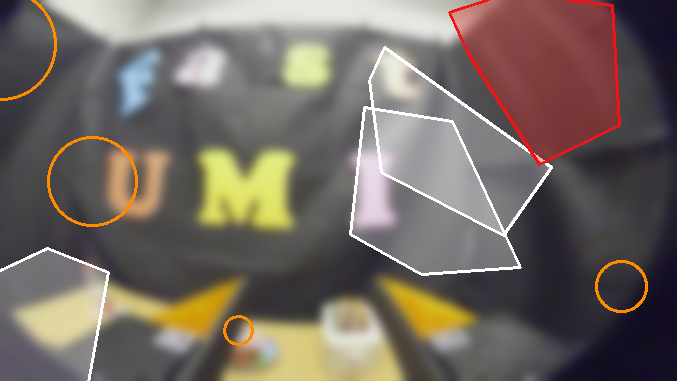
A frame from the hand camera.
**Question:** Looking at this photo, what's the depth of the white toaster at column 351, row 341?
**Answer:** 391 millimeters.

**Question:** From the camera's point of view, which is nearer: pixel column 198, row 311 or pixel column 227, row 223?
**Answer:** Pixel column 198, row 311.

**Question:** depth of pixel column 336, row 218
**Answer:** 836 millimeters.

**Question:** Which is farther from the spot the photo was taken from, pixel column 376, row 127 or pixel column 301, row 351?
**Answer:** Pixel column 376, row 127.

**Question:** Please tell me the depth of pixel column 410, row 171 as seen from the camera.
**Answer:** 876 millimeters.

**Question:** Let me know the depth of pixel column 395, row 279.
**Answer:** 873 millimeters.

